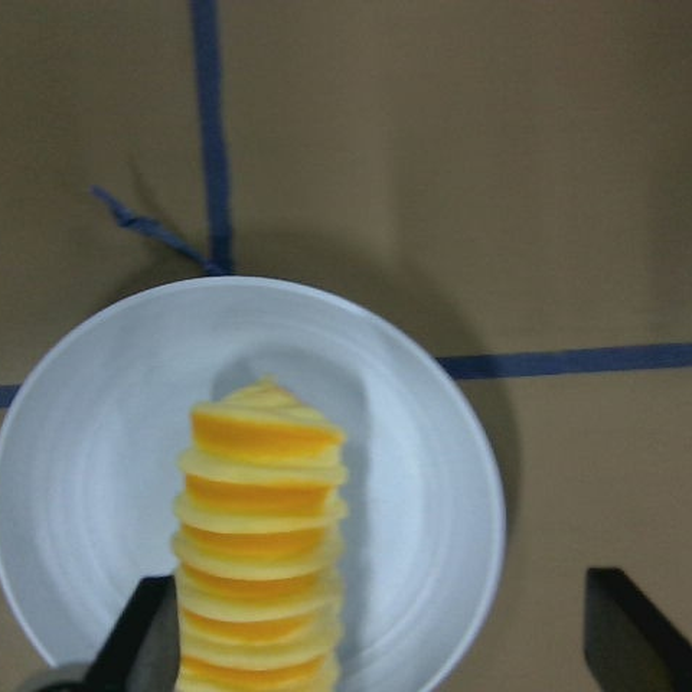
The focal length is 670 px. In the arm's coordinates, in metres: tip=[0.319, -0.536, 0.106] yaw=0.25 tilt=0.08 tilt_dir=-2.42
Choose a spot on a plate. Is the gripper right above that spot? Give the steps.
Plate: at (85, 483)
Spot straight below the gripper: (376, 446)
Error right in the picture ≈ -0.122 m
Error up in the picture ≈ -0.015 m
Picture right, in the arm's axes = (cos(yaw), sin(yaw)) = (cos(0.25), sin(0.25)) = (0.969, 0.247)
Picture up, in the arm's axes = (-sin(yaw), cos(yaw)) = (-0.247, 0.969)
Move = error right × picture right + error up × picture up = -0.122 × (0.969, 0.247) + (-0.015) × (-0.247, 0.969) = (-0.115, -0.045) m
Goal = tip + move = (0.319, -0.536) + (-0.115, -0.045) = (0.204, -0.581) m
Distance to move = √((-0.115)² + (-0.045)²) = 0.123 m
Lined up (within 0.02 m)? 0.123 ≥ 0.02, so no
